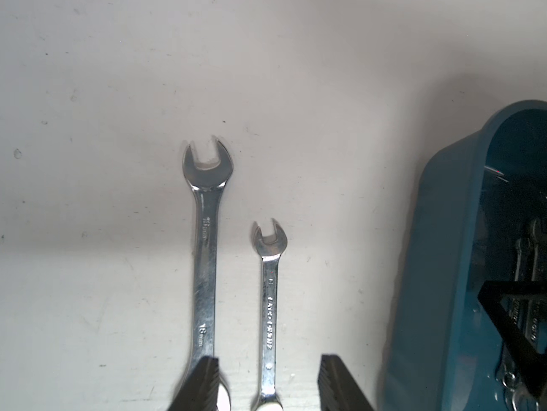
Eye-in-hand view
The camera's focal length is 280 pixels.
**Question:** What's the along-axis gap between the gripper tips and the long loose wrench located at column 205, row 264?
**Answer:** 8.8 cm

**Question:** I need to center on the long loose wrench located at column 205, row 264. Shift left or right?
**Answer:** left

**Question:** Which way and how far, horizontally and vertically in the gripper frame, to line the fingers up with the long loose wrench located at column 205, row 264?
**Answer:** 4.4 cm left and 2.8 cm down

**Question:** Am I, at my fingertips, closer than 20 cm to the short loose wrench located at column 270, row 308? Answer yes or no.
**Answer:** yes

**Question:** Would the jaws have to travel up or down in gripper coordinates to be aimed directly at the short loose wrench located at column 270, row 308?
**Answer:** down

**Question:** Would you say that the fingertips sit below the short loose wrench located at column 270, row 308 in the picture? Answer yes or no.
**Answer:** yes

